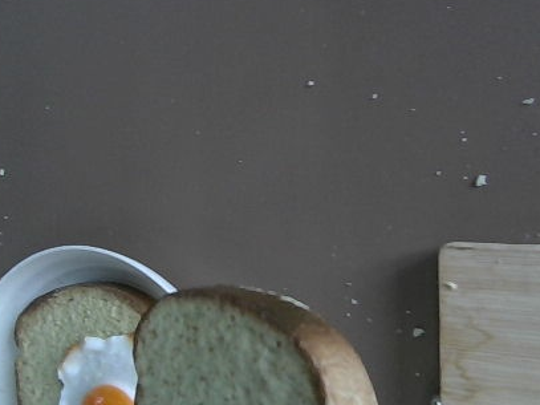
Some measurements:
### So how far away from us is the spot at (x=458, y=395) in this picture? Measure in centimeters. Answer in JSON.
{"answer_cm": 23.8}

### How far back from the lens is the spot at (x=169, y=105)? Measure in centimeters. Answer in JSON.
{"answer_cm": 33.3}

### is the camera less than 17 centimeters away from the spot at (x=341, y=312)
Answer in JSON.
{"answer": false}

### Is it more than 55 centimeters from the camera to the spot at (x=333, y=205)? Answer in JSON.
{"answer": false}

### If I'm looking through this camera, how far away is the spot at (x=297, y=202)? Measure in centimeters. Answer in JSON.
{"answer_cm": 29.4}

